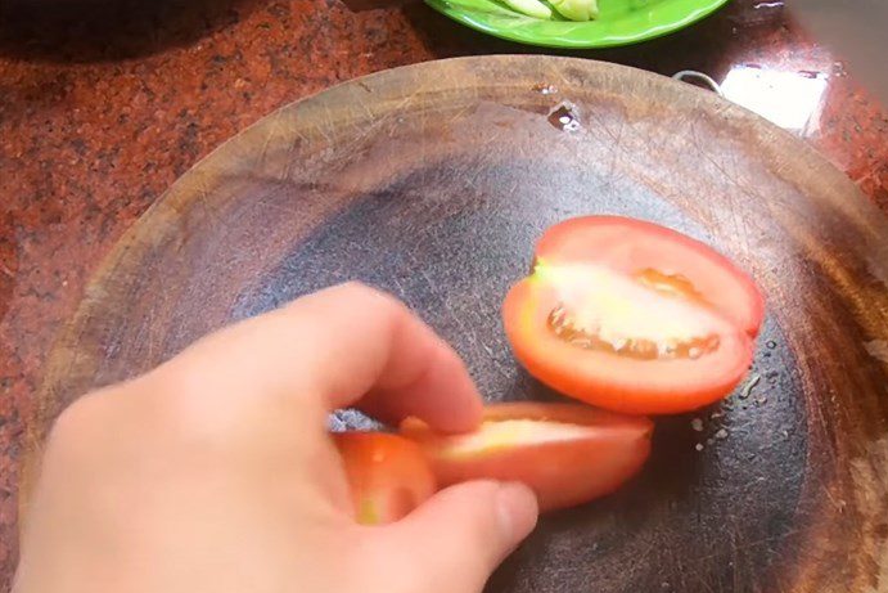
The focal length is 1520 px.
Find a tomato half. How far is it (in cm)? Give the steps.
Location: (632, 317)
Edge pixels: (506, 296), (753, 337)
Size in pixels = sqrt((753 - 506)^2 + (337 - 296)^2) = 250 px
True size ≈ 6.8 cm
Distance = focal length * true size / size in pixels = 1520 * 6.8 / 250 = 41.3 cm
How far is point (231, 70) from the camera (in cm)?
50.4
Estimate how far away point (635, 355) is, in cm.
40.5
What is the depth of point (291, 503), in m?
0.320
